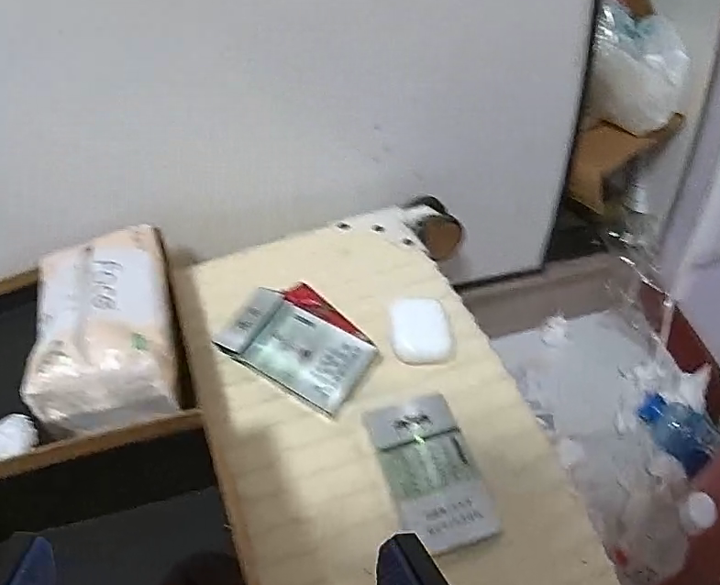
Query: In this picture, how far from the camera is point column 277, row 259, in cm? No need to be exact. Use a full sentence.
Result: From the lens, point column 277, row 259 is about 44 cm away.
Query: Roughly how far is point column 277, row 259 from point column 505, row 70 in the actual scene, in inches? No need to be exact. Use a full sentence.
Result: The direct distance between point column 277, row 259 and point column 505, row 70 works out to 10 in.
